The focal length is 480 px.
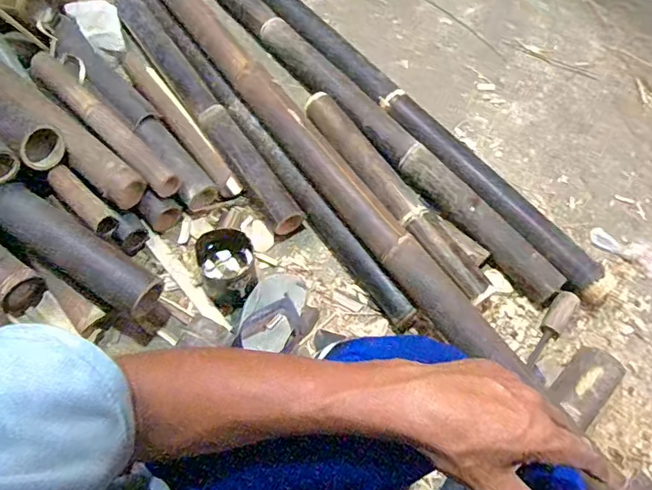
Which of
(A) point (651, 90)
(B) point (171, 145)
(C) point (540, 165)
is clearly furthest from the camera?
(A) point (651, 90)

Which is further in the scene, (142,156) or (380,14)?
(380,14)

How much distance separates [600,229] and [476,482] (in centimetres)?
83.6

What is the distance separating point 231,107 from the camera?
1014 mm

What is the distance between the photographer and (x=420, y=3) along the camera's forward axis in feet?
4.25

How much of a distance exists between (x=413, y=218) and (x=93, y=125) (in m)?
0.62

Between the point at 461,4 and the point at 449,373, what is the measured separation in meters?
1.24

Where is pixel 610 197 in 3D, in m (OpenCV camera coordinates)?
(0.600, -0.101, 1.036)

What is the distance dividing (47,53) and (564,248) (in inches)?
44.40

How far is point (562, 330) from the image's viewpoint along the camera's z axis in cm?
89.5

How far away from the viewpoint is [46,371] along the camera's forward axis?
11.21 inches

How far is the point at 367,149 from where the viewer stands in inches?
39.04

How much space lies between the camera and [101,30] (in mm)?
1090

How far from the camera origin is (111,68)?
3.375 feet

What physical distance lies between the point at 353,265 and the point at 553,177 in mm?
500

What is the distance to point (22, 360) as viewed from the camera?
28.0cm

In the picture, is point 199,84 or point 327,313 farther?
point 199,84

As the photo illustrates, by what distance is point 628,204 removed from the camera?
103.1 centimetres

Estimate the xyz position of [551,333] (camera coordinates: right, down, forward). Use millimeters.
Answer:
(410, 162, 889)

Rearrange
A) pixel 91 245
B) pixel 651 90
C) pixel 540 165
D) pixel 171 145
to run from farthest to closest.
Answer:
pixel 651 90
pixel 540 165
pixel 171 145
pixel 91 245

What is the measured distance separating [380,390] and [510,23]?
47.62 inches

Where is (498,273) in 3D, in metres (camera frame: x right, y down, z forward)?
(0.333, 0.055, 0.941)
